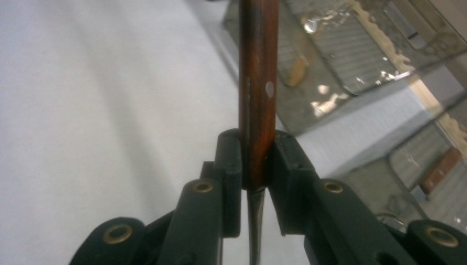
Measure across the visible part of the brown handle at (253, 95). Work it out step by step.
True size ~ 1.3 cm
Opposite edges: (239, 95), (275, 95)
Size in the image = 275 - 239 = 36 px
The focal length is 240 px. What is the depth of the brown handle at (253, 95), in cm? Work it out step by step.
Depth = focal length * true size / size in the image = 240 * 1.3 / 36 = 8.7 cm
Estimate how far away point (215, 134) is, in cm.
20.1
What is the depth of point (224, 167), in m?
0.077
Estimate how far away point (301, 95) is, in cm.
19.7
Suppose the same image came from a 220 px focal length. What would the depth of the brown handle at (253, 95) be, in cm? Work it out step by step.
Depth = focal length * true size / size in the image = 220 * 1.3 / 36 = 7.9 cm
